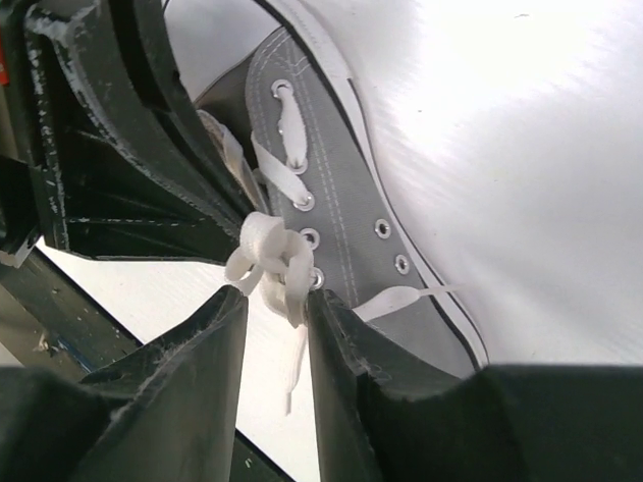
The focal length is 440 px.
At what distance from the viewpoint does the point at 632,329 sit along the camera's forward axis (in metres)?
0.202

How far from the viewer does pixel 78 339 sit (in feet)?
1.197

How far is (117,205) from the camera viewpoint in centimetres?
15.6

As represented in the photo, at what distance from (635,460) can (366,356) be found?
57 mm

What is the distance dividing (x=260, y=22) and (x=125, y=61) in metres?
0.116

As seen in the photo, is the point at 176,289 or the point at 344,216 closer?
the point at 344,216

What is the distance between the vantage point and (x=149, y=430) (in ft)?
0.163

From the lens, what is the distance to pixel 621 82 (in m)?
0.180

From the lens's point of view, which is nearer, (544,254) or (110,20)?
(110,20)

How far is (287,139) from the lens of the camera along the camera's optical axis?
18.4 centimetres

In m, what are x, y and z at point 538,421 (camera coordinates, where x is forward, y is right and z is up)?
(0.032, 0.015, -0.013)

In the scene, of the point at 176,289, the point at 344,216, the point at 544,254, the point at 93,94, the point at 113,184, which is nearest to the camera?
the point at 93,94

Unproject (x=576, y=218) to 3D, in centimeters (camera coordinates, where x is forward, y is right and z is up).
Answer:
(19.9, 10.9, 1.0)

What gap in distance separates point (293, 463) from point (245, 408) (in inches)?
1.98

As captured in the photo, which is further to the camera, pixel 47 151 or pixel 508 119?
pixel 508 119

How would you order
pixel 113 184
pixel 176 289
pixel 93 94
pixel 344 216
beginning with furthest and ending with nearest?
pixel 176 289 → pixel 344 216 → pixel 113 184 → pixel 93 94

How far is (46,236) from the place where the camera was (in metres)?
0.156

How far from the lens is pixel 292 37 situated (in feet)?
0.616

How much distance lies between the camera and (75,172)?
5.56 inches

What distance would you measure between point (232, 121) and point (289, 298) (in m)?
0.093

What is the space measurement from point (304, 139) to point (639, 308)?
16.1 cm

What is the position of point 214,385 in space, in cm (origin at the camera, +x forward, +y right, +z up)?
(9.4, -2.3, -3.2)

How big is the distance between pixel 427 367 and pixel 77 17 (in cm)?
11.1
